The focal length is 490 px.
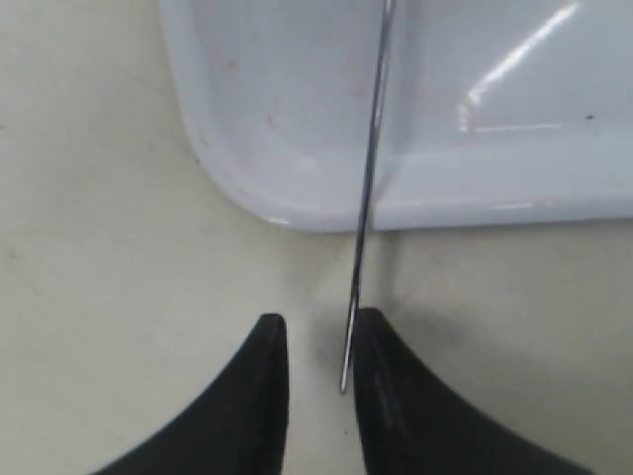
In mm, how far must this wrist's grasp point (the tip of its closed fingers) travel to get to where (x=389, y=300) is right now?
24

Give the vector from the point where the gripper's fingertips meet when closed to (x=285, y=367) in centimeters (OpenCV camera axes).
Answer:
(-1.0, 0.7, 1.2)

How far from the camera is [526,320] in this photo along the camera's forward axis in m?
0.128

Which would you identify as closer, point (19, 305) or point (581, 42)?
point (581, 42)

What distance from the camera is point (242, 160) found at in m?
0.116

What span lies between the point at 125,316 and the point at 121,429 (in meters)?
0.044

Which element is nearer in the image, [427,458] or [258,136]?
[427,458]

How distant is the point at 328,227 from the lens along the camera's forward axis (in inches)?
4.54

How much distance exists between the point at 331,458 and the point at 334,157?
3.81 inches

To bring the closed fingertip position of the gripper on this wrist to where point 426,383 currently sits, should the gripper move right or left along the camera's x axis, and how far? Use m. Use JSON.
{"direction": "right", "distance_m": 0.017}

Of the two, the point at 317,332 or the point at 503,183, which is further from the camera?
the point at 317,332

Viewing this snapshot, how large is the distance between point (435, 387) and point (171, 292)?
8.6 cm

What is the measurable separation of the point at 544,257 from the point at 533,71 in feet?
0.148

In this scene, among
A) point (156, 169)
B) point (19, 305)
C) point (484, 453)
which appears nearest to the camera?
point (484, 453)

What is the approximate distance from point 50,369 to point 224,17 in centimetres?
12.3

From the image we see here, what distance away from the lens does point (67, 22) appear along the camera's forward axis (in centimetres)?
11.8

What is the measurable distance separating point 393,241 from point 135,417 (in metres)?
0.103

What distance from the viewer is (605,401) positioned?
0.132 meters

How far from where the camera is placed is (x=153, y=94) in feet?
0.396

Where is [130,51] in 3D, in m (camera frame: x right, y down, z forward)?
(-0.044, -0.040, 0.118)

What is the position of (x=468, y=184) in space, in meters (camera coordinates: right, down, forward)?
(0.035, -0.008, 0.110)

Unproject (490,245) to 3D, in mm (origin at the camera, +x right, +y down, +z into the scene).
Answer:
(44, 7, 122)

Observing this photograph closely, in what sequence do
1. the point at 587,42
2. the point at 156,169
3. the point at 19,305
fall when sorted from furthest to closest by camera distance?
the point at 19,305 → the point at 156,169 → the point at 587,42

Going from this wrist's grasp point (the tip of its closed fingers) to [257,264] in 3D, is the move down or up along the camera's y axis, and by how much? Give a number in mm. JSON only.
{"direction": "up", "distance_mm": 21}

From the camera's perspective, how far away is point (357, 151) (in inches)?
4.55

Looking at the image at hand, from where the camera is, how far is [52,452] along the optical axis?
0.560 ft

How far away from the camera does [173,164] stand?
0.415 feet
